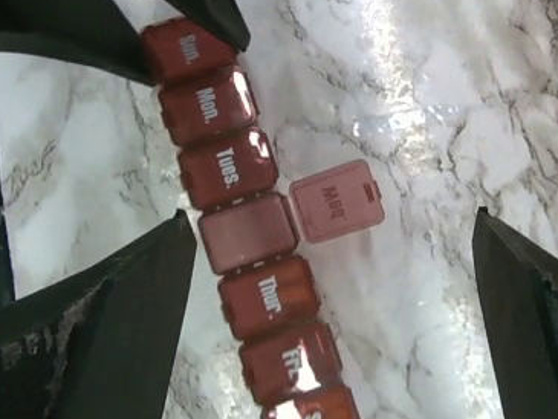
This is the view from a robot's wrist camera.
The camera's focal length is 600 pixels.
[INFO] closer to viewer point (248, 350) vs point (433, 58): point (248, 350)
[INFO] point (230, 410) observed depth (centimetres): 31.2
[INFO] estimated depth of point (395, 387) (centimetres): 30.0
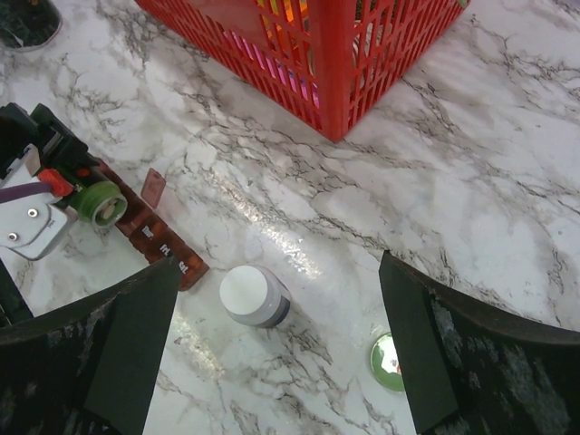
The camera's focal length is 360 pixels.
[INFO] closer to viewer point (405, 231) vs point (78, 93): point (405, 231)
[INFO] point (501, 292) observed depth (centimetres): 33.1
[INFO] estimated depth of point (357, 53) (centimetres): 29.0
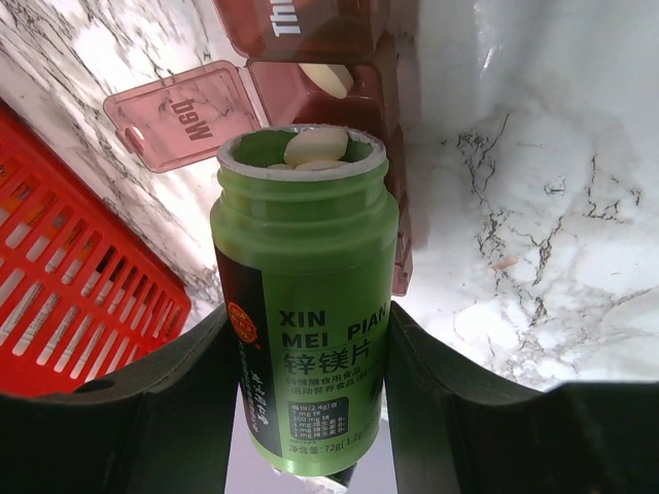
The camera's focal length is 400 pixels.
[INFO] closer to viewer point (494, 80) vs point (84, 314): point (494, 80)
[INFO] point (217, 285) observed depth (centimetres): 35.6
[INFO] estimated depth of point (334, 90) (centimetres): 10.1
